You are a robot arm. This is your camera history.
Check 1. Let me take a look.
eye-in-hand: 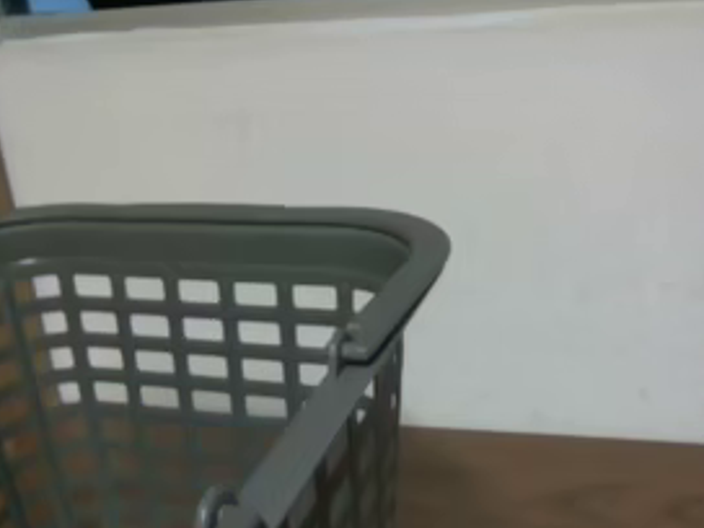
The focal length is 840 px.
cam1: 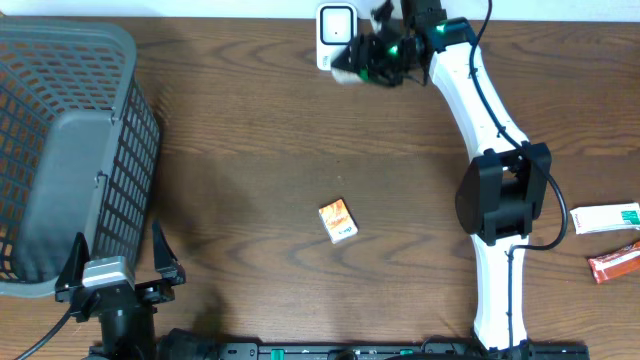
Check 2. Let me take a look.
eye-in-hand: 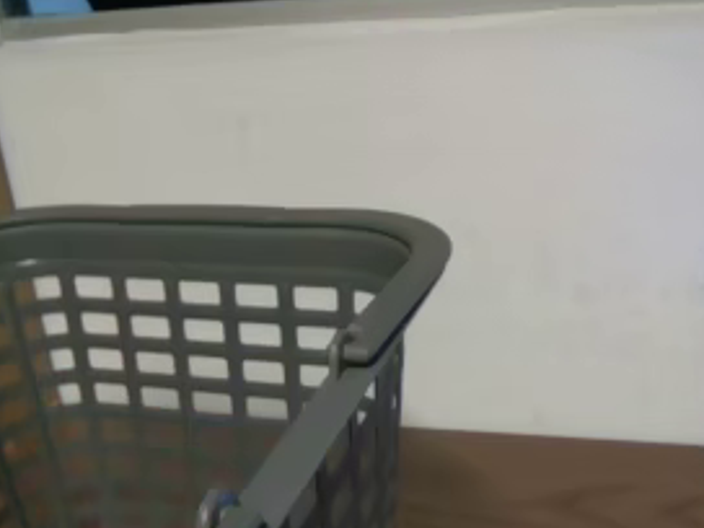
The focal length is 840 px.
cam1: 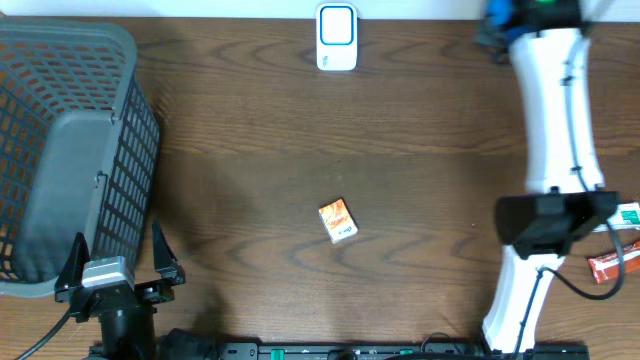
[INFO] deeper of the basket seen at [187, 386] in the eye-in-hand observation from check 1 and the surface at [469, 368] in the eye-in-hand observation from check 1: surface at [469, 368] in the eye-in-hand observation from check 1
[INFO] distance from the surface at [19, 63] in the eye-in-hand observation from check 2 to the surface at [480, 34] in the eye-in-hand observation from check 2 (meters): 0.402
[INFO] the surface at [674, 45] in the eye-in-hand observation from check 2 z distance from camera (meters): 0.615
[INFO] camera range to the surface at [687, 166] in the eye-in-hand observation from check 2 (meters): 0.639
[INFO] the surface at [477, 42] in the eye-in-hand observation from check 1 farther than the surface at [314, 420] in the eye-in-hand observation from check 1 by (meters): 0.398
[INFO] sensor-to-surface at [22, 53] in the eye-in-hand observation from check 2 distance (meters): 0.752
